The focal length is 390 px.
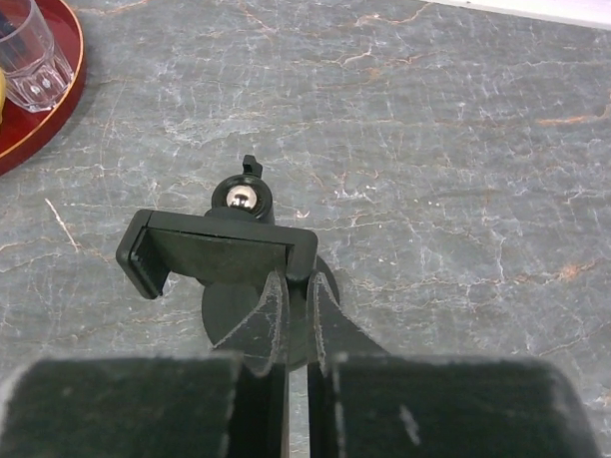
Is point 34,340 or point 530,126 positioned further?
point 530,126

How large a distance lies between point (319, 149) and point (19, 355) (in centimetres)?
31.6

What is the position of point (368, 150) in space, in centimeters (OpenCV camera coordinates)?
(6.4, -8.0, 39.5)

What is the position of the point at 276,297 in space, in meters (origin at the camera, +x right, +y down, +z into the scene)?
(-0.009, 0.020, 0.115)

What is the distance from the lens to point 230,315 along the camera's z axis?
30.9 cm

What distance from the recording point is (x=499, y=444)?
3.0cm

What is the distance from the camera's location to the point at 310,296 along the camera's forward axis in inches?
4.65

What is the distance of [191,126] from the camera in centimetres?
40.5

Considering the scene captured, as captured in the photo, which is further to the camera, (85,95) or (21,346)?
(85,95)

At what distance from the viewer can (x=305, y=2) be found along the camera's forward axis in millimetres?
486

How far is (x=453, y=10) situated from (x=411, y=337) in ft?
1.350

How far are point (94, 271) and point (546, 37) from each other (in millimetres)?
562

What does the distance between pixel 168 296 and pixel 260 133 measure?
18.6cm

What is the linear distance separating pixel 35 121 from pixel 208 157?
0.189 m

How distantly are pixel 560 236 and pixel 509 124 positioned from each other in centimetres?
13.2

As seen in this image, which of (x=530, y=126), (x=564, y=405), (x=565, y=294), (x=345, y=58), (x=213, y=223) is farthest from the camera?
(x=345, y=58)

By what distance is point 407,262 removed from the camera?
34.7 cm

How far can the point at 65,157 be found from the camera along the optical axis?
0.388 m

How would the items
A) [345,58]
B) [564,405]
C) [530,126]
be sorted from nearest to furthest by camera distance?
[564,405] → [530,126] → [345,58]

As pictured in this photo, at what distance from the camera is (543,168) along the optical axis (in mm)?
390

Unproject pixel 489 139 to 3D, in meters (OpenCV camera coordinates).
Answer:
(0.192, -0.094, 0.403)

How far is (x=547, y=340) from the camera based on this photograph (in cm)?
32.0
